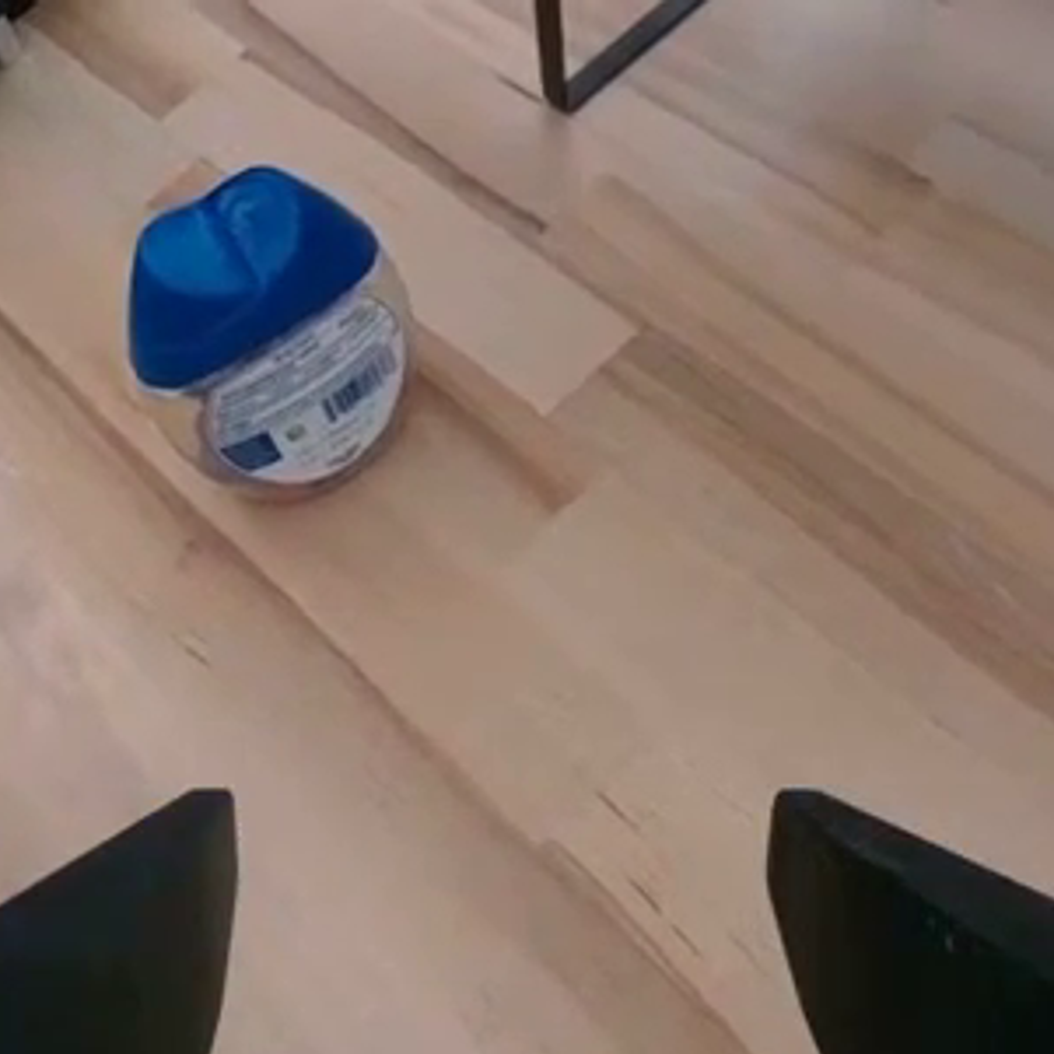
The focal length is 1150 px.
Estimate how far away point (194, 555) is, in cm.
34.8
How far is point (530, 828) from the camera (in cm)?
29.5
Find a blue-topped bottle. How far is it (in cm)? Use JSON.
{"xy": [264, 281], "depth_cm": 27.2}
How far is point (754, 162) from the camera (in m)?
0.36
